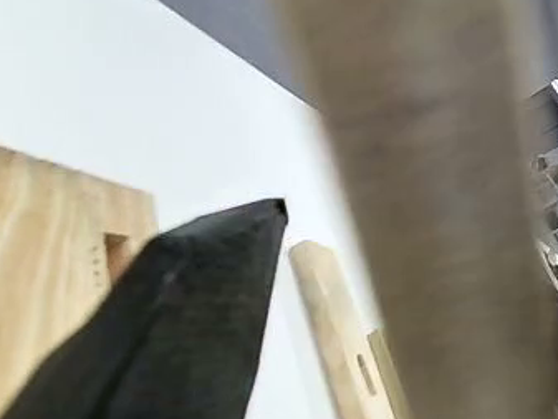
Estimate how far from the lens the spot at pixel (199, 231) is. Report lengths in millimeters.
78
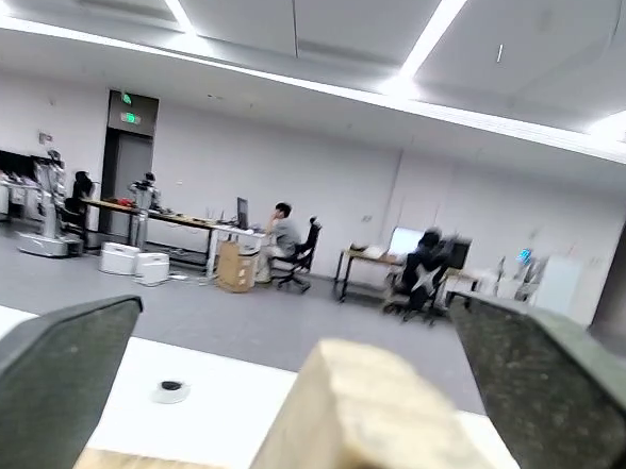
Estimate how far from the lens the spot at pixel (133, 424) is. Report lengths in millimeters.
305
